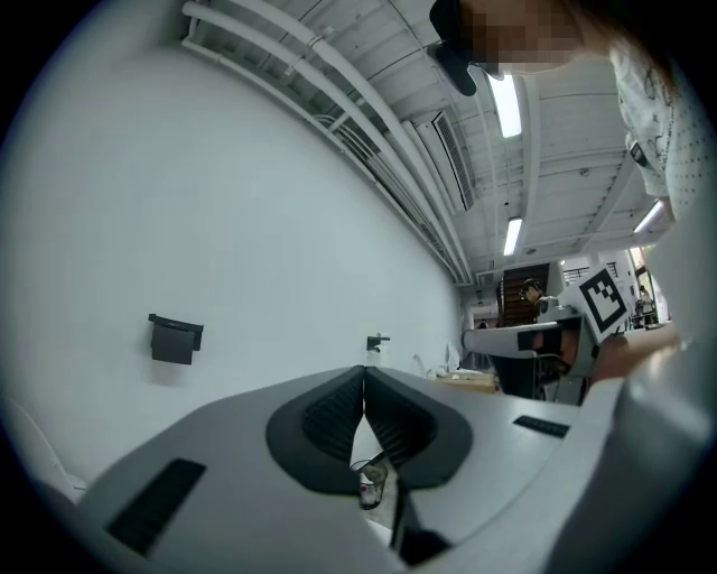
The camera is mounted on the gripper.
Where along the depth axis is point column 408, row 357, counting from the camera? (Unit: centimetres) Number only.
163.3
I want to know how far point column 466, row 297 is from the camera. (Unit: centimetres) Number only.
529.6
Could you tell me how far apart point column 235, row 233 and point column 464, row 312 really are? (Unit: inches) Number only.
239.8
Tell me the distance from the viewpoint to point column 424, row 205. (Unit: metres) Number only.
1.737
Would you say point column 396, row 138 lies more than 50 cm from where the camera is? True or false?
true
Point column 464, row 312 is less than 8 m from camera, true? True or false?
true
